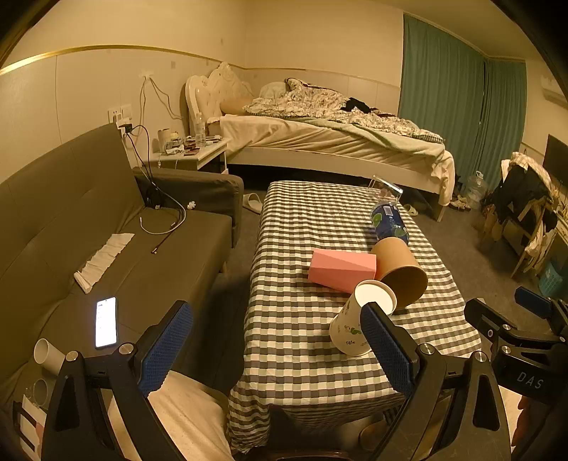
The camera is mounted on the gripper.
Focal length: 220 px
The grey sofa at column 157, row 275 and the lit phone at column 105, row 322: which one is nearer to the camera?
the lit phone
Let me check the distance from the surface at column 155, row 233 to the grey sofa at column 157, row 275. Roughly is fine.
0.23 meters
How far away from the viewer does the surface at column 391, row 124 sit? Roughly is fine.
1.32 meters
Given the surface at column 407, row 194 and the surface at column 155, row 233, return the one farther from the camera.
the surface at column 407, row 194
Give the depth of the surface at column 315, row 418 relative to the camera. Roughly is fine.
0.22 meters
